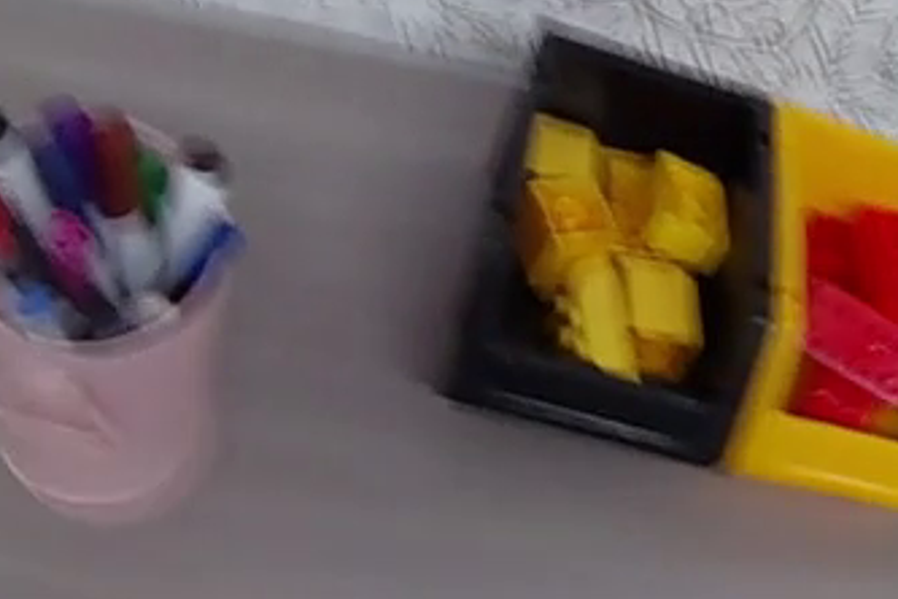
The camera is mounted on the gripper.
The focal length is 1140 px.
- Was the camera aimed too far left to have the lego near column 689, row 225 centred?
- Yes.
- Counting pixel columns from the left edge, does the black bin near column 643, row 106 come after the middle column?
- Yes.
